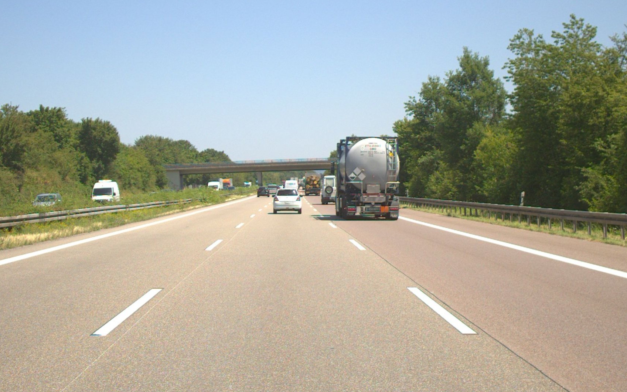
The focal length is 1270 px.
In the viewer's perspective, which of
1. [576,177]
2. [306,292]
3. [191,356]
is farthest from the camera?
[576,177]

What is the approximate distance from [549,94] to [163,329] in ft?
170

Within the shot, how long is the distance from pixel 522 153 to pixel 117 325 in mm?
61696

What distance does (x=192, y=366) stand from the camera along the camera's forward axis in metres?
10.6

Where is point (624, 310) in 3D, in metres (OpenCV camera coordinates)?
(3.81, 1.39, 15.55)

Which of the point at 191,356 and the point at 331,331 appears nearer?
the point at 191,356

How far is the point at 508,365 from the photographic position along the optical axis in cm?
1079

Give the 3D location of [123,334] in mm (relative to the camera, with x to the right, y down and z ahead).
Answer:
(-1928, 1405, 12856)

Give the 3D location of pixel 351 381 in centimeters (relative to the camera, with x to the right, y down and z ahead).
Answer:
(30, 144, 991)

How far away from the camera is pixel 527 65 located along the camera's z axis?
6234 centimetres

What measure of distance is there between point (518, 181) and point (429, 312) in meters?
59.2

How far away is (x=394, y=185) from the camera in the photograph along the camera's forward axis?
191ft

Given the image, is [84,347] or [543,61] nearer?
[84,347]

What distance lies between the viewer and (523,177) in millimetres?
67398

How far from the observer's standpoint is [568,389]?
31.2 ft

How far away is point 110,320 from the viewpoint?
47.3 ft

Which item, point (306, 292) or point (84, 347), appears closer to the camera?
point (84, 347)

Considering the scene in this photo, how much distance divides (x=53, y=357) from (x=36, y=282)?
8.88 m

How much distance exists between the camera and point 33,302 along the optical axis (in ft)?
54.3

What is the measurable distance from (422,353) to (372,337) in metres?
1.21

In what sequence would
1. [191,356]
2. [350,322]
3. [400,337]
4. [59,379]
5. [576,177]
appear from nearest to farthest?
[59,379]
[191,356]
[400,337]
[350,322]
[576,177]

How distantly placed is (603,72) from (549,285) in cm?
3845

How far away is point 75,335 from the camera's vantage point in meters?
12.9
